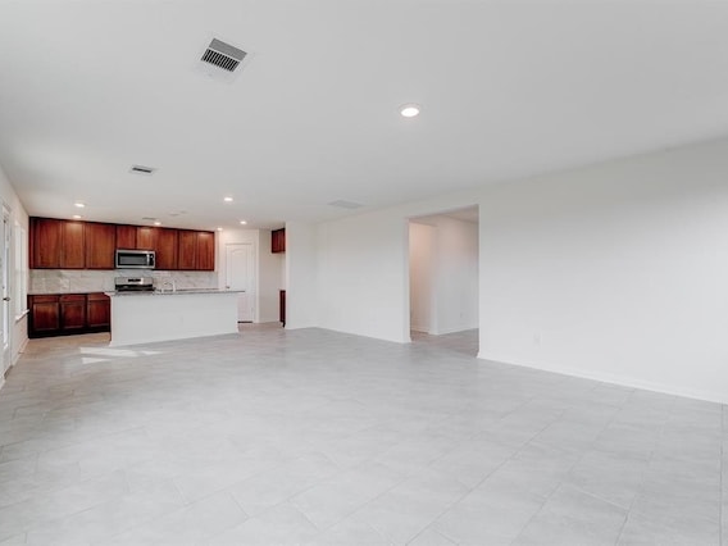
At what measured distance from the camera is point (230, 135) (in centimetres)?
336

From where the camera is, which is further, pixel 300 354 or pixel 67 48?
pixel 300 354

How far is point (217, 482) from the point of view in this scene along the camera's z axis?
83.0 inches

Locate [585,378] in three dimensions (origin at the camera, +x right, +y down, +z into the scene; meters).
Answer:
(2.51, 1.20, 4.32)

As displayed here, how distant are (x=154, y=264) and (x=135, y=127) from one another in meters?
6.54

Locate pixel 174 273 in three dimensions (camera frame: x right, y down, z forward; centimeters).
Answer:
(-480, 1, 942)

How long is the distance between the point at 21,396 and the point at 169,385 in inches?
51.3

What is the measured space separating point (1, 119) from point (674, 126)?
555 centimetres

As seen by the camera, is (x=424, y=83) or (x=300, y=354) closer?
(x=424, y=83)

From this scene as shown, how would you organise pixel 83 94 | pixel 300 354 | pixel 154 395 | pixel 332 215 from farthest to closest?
pixel 332 215 > pixel 300 354 > pixel 154 395 > pixel 83 94

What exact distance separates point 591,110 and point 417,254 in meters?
5.51

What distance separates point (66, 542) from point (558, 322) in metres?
4.76

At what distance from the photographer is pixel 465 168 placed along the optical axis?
14.5 ft

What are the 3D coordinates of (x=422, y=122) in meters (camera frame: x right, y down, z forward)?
(0.48, -1.24, 3.11)

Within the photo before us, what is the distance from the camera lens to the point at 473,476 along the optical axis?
7.26 feet

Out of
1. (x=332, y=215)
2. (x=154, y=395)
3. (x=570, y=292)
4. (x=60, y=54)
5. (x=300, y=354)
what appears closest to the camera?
(x=60, y=54)

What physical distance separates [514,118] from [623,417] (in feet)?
8.60

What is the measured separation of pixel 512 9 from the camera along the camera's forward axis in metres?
1.82

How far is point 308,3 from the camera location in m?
1.76

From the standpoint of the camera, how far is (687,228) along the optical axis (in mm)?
3706

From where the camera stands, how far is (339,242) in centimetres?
817

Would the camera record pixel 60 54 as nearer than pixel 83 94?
Yes

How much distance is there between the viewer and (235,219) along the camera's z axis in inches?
321
